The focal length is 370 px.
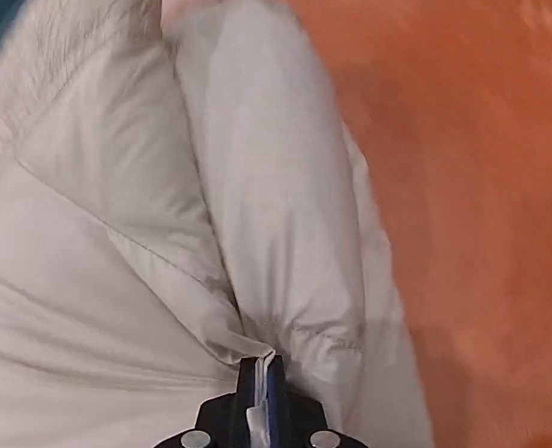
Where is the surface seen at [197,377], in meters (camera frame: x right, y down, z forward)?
(-0.030, 0.057, 0.127)

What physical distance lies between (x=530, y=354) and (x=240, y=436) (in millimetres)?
107

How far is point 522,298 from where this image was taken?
118 millimetres

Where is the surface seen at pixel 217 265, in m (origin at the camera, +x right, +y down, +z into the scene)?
(-0.022, 0.015, 0.136)

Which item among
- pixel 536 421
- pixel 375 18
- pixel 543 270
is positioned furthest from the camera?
pixel 375 18

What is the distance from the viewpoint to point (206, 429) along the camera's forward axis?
7.8 cm

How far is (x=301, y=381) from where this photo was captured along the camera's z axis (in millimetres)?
106

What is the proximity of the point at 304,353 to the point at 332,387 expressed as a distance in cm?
1.5

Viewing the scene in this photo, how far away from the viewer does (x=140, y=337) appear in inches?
5.30

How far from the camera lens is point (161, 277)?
13.5cm

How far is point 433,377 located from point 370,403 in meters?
0.027

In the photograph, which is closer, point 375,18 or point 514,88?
point 514,88

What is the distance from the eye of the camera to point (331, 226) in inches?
4.91

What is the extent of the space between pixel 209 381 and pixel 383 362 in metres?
0.068

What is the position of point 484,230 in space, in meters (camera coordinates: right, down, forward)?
(0.091, 0.000, 0.143)

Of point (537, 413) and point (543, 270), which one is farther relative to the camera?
point (543, 270)

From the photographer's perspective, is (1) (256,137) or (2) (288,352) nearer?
(2) (288,352)

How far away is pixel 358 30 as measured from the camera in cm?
30.1

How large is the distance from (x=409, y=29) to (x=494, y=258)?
21.6 cm

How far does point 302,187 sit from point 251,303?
4.5 centimetres

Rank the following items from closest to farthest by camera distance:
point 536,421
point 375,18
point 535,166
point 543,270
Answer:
point 536,421
point 543,270
point 535,166
point 375,18

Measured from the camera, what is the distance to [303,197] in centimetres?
12.9

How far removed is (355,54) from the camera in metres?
0.279
